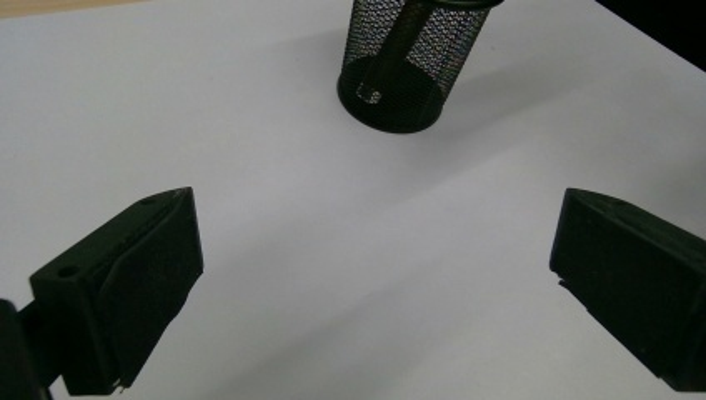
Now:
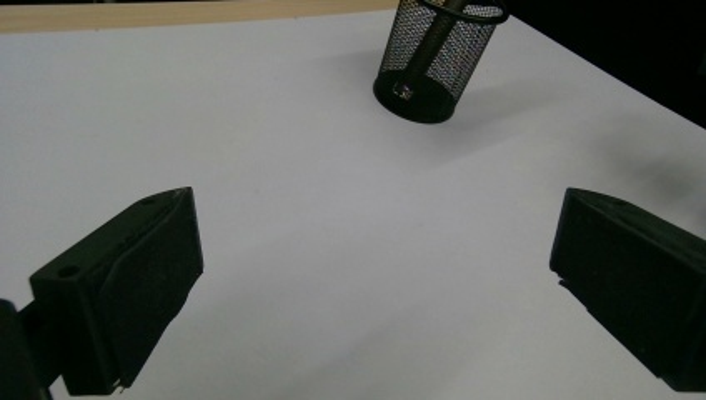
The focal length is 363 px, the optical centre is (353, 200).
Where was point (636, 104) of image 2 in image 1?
[682, 77]
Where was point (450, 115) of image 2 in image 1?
[435, 119]
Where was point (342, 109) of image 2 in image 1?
[294, 119]
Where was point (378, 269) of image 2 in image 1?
[316, 366]
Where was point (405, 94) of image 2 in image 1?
[373, 98]
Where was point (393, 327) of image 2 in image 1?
out of view
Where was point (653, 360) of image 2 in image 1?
on the gripper
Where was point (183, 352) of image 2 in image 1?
out of view
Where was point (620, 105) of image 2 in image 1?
[660, 82]
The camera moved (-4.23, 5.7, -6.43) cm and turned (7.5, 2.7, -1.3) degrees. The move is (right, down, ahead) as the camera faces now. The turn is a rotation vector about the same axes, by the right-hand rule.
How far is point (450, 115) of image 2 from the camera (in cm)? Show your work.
In image 1: (435, 119)
Lens distortion: small
Without the rotation = (435, 119) rotated by (-7.5, -2.7, 1.3) degrees = (417, 170)
Parallax in y = 170 - 115 = 55 px
Pixels from centre = 170 - 200 = -30 px
Depth = (focal length × move down - pixels from centre × move ahead) / parallax = (363 × 5.7 - (-30) × (-6.43)) / 55 = (2069.1 - 192.9) / 55 = 1876.2 / 55 = 34.1 cm
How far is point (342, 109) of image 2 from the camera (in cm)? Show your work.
In image 1: (294, 119)
Lens distortion: small
Without the rotation = (294, 119) rotated by (-7.5, -2.7, 1.3) degrees = (279, 166)
Parallax in x = 279 - 342 = -63 px
Pixels from centre = 279 - 353 = -74 px
Depth = (focal length × move right - pixels from centre × move ahead) / parallax = (363 × (-4.23) - (-74) × (-6.43)) / (-63) = (-1535.49 - 475.82) / (-63) = -2011.31 / (-63) = 31.9 cm
